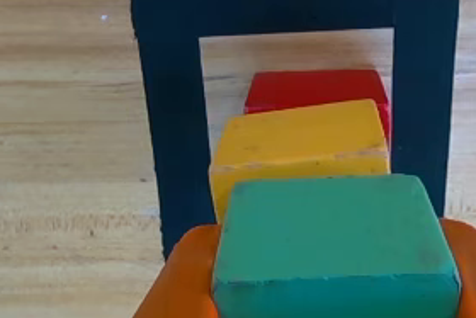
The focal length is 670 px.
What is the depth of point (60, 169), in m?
0.236
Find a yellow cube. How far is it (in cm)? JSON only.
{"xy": [301, 153], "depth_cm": 14.6}
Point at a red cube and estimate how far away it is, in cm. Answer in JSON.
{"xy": [318, 87], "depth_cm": 20.6}
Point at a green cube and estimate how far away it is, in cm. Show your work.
Position in the image: (335, 291)
Edges: (217, 306), (460, 293)
Size in pixels = sqrt((460 - 217)^2 + (306 - 293)^2) = 243 px
True size: about 3.9 cm
Distance from the camera = focal length * true size / size in pixels = 670 * 3.9 / 243 = 10.8 cm
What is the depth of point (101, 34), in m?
0.216
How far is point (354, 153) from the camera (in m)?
0.145
